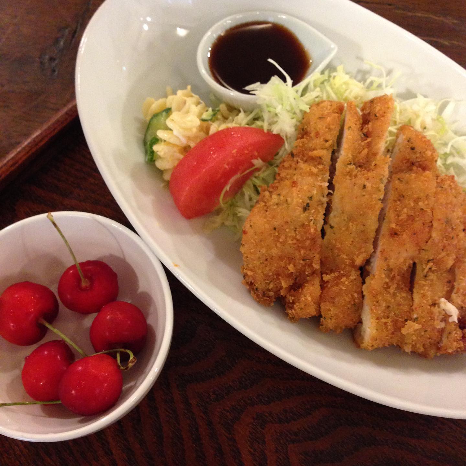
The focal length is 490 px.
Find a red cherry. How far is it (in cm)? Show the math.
Location: (91, 385)
Edges: (63, 404), (117, 366)
Apparent size = sqrt((117 - 63)^2 + (404 - 366)^2) = 66 px
Physical size: about 2.3 cm
Distance from the camera = focal length * physical size / apparent size = 490 * 2.3 / 66 = 17.1 cm
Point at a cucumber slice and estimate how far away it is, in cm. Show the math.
Location: (152, 133)
Edges: (146, 161), (164, 108)
Apparent size = sqrt((164 - 146)^2 + (161 - 108)^2) = 56 px
Physical size: about 2.7 cm
Distance from the camera = focal length * physical size / apparent size = 490 * 2.7 / 56 = 23.6 cm
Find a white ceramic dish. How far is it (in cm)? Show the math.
Location: (294, 25)
Edges: (197, 66), (326, 37)
Apparent size = sqrt((326 - 197)^2 + (66 - 37)^2) = 132 px
Physical size: about 6.7 cm
Distance from the camera = focal length * physical size / apparent size = 490 * 6.7 / 132 = 24.9 cm
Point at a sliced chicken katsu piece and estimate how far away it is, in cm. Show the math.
Location: (353, 210)
Edges: (333, 330), (372, 99)
Apparent size = sqrt((372 - 333)^2 + (330 - 99)^2) = 234 px
Physical size: about 9.7 cm
Distance from the camera = focal length * physical size / apparent size = 490 * 9.7 / 234 = 20.3 cm
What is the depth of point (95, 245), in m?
0.203
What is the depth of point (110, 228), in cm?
19.6
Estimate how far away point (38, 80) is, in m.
0.250
